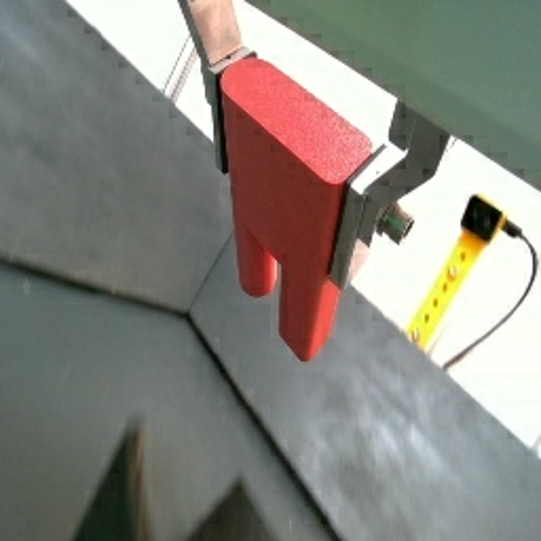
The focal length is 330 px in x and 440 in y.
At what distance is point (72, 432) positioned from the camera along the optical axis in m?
0.195

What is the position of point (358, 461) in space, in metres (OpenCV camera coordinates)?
(0.090, 0.136, 0.315)

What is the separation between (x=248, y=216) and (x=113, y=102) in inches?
11.06

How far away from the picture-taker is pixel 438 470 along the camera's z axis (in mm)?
313

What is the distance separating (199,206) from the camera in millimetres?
457

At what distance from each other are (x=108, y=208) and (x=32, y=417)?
0.623 ft

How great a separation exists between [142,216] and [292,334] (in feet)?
0.846

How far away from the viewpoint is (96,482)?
18.1 cm

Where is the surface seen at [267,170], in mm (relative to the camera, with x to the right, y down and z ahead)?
(1, -29, 125)

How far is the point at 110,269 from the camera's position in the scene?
0.332 m

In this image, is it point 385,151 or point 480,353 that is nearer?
point 385,151

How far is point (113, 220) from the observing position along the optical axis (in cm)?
34.0

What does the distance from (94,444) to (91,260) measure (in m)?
0.159

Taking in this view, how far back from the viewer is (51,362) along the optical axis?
223 millimetres

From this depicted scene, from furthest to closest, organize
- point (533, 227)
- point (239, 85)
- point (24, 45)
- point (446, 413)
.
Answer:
point (533, 227) > point (446, 413) > point (24, 45) > point (239, 85)

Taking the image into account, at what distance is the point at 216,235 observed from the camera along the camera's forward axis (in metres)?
0.481

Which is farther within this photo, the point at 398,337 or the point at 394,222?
the point at 398,337

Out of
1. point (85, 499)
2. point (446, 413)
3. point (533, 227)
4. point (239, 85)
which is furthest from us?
point (533, 227)

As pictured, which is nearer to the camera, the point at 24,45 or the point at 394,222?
the point at 394,222

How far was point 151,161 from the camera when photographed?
1.280 ft

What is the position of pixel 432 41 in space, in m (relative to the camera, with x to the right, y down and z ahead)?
(0.031, -0.032, 0.061)

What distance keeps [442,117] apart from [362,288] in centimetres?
46.9

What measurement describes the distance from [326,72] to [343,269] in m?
0.599
